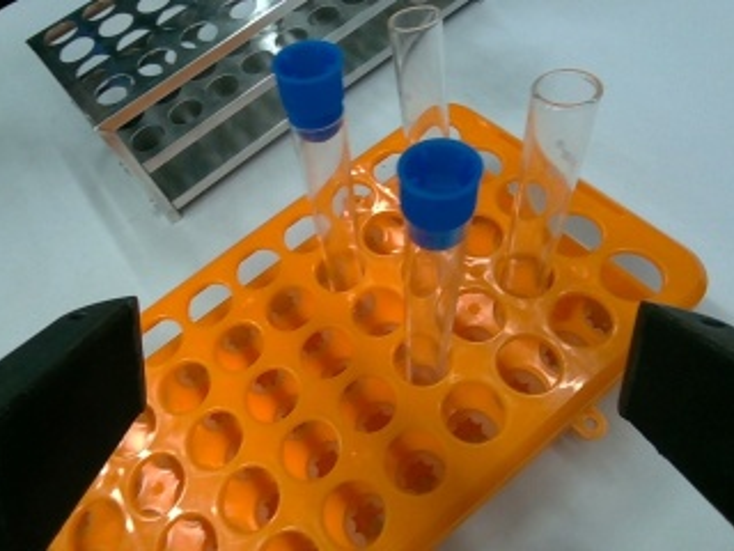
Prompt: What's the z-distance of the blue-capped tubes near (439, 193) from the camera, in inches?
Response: 3.6 in.

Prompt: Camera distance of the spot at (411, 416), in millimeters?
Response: 150 mm.

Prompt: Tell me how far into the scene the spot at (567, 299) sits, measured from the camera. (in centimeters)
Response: 16.3 cm.

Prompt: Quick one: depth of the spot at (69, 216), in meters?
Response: 0.286 m.

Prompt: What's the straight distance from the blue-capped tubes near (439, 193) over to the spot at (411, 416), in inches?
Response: 3.2 in.

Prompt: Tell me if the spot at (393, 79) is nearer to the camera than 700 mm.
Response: Yes.

